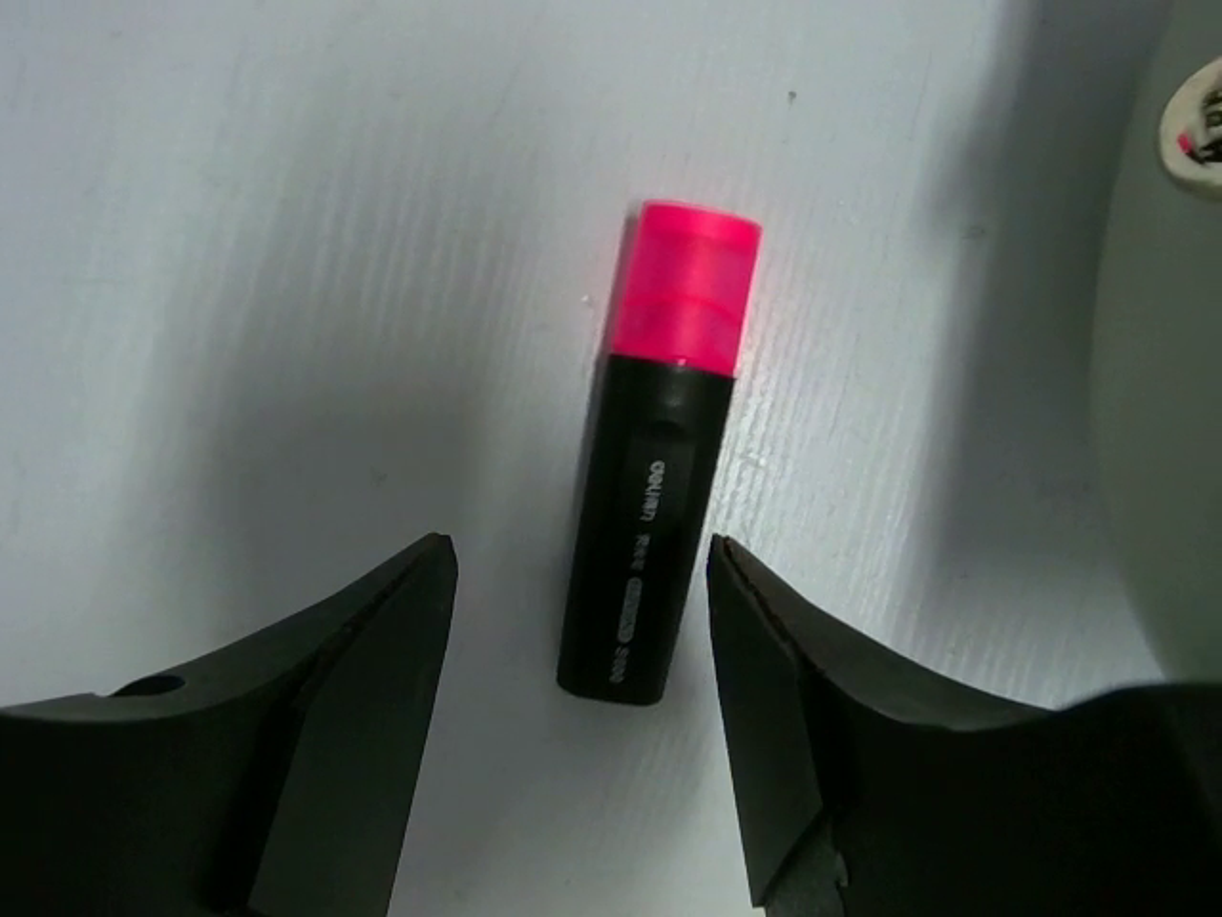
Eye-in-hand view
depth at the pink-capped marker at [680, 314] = 15.1 cm
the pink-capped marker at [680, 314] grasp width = 2.6 cm
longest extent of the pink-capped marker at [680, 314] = 10.4 cm
